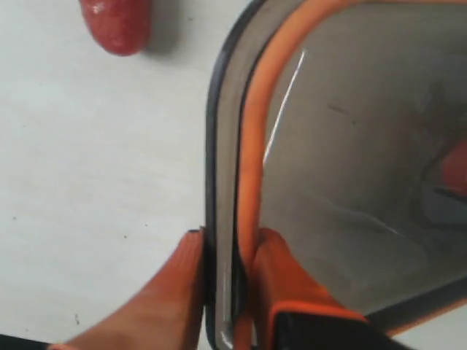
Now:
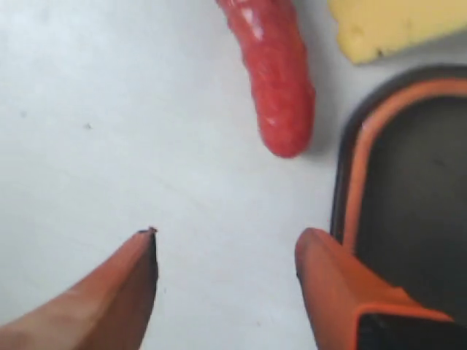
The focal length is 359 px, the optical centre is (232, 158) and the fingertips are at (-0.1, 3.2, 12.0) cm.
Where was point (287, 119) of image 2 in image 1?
[112, 6]
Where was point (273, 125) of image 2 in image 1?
[97, 13]
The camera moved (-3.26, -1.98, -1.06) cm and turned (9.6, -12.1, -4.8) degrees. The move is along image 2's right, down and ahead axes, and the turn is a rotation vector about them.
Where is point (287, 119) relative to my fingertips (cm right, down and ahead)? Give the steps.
In image 1: (112, 6)
Lens distortion: small
Corrected for the turn = (112, 6) rotated by (-9.6, 12.1, 4.8) degrees = (205, 72)
Parallax in x = 205 - 287 = -82 px
Pixels from centre = 205 - 232 = -27 px
Depth = (focal length · move right - pixels from centre · move ahead) / parallax = (359 · (-3.26) - (-27) · (-1.06)) / (-82) = (-1170.34 - 28.62) / (-82) = -1198.96 / (-82) = 14.6 cm
Right of the camera = (x - centre x) · depth / focal length = (287 - 232) · 14.6 / 359 = 2.2 cm
Down from the camera = (y - centre y) · depth / focal length = (119 - 158) · 14.6 / 359 = -1.6 cm
From the fingertips = (right, down, depth) - fingertips = (2.2, -1.6, 14.6) - (-0.1, 3.2, 12.0) = (2.3, -4.8, 2.6) cm
Between the fingers? no
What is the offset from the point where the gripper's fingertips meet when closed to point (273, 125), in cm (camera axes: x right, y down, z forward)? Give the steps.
In image 1: (97, 13)
Lens distortion: small
Corrected for the turn = (97, 13) rotated by (-9.6, 12.1, 4.8) degrees = (192, 78)
Parallax in x = 192 - 273 = -81 px
Pixels from centre = 192 - 232 = -40 px
Depth = (focal length · move right - pixels from centre · move ahead) / parallax = (359 · (-3.26) - (-40) · (-1.06)) / (-81) = (-1170.34 - 42.4) / (-81) = -1212.74 / (-81) = 15.0 cm
Right of the camera = (x - centre x) · depth / focal length = (273 - 232) · 15.0 / 359 = 1.7 cm
Down from the camera = (y - centre y) · depth / focal length = (125 - 158) · 15.0 / 359 = -1.4 cm
From the fingertips = (right, down, depth) - fingertips = (1.7, -1.4, 15.0) - (-0.1, 3.2, 12.0) = (1.8, -4.6, 3.0) cm
Between the fingers? no
